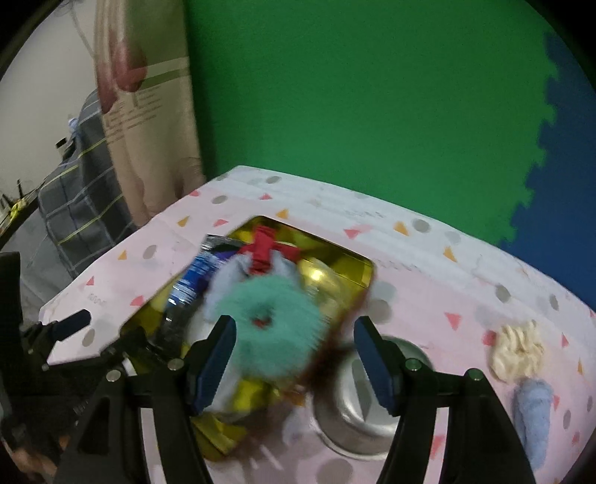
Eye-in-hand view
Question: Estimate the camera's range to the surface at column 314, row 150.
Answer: 421 millimeters

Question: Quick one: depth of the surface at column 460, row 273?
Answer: 257 millimeters

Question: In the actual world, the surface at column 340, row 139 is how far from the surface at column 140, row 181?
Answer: 453 millimeters

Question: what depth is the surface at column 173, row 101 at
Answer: 402 millimeters

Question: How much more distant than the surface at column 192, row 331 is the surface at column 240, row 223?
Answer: 185 millimeters

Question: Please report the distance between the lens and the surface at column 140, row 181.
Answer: 429 millimeters

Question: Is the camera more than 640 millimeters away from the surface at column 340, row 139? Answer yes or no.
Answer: No

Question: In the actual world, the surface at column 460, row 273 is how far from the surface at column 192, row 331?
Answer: 337 millimeters

